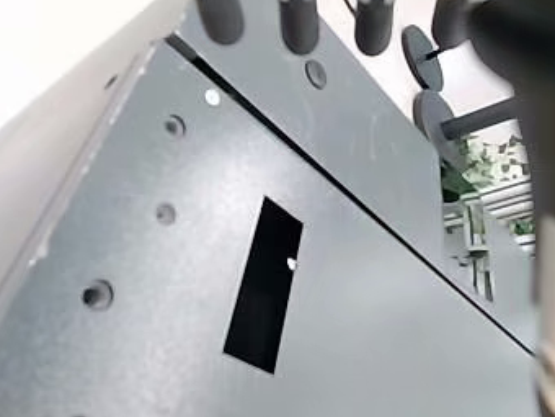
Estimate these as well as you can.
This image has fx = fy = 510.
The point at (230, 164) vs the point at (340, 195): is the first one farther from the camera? No.
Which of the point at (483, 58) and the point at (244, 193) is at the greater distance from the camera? The point at (244, 193) is deeper.
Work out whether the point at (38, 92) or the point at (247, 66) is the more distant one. The point at (38, 92) is farther.
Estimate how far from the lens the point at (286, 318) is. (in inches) 11 inches, roughly.
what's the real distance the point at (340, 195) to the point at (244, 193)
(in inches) It comes to 4 inches.
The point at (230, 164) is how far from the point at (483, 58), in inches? Roughly 9 inches in a straight line.
